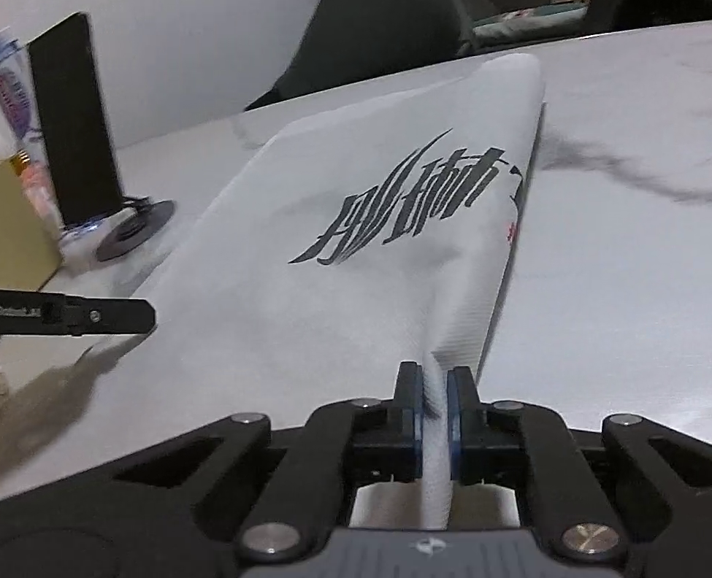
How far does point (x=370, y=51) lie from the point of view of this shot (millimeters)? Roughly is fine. I'd say 1157 mm.
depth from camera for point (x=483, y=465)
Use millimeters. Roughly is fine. Depth: 89 mm.
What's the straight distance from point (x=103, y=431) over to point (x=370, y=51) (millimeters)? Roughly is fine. They're about 1108 mm apart.
